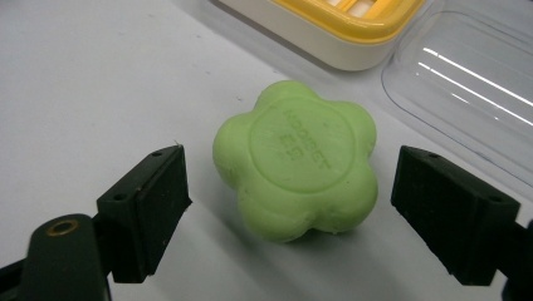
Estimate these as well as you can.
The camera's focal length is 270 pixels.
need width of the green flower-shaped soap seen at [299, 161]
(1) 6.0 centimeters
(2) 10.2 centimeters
1
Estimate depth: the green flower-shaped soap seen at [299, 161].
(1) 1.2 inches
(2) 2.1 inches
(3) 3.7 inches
3
